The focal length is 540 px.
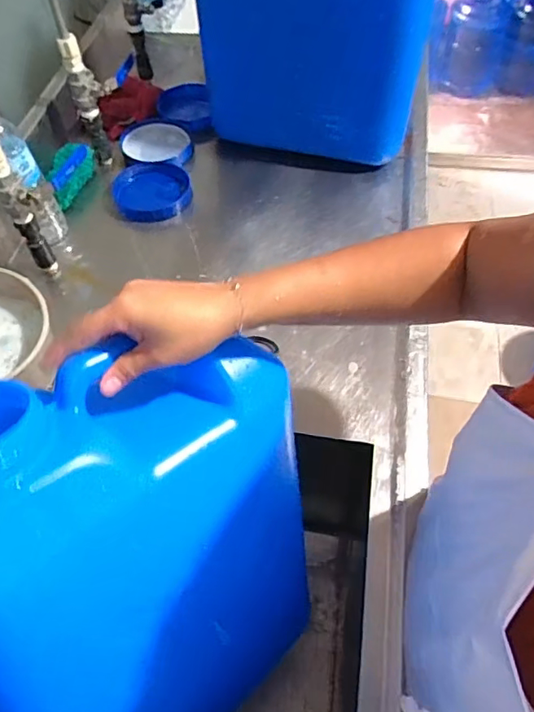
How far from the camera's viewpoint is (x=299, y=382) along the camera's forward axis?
0.672 metres

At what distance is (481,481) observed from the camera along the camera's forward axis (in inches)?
13.11

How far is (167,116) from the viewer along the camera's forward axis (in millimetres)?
977

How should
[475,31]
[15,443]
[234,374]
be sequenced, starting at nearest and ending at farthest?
1. [15,443]
2. [234,374]
3. [475,31]

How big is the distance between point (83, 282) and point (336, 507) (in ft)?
1.678

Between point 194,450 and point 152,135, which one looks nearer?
point 194,450

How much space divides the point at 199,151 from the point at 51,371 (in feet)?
1.577

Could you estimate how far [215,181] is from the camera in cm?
87.6

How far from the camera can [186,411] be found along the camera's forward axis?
0.451 m

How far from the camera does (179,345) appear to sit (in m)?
0.408

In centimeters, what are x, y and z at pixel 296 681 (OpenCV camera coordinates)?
(4.4, 48.6, 81.0)

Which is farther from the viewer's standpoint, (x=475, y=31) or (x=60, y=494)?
(x=475, y=31)

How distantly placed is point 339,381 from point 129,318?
0.339 m

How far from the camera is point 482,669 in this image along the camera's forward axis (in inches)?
9.99

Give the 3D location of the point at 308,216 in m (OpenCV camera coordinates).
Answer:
(0.064, -0.214, 0.832)

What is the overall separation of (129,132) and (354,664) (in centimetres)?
92.5

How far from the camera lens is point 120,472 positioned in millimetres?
386

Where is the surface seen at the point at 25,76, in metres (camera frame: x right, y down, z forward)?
(-0.389, -0.449, 0.873)

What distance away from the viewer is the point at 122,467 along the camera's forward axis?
388 millimetres

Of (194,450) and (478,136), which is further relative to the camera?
(478,136)

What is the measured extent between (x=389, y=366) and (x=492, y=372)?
95.8cm

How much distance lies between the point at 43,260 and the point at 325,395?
42.9 cm

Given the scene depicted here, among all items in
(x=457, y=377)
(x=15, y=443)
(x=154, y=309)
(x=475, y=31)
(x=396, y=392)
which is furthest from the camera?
(x=475, y=31)
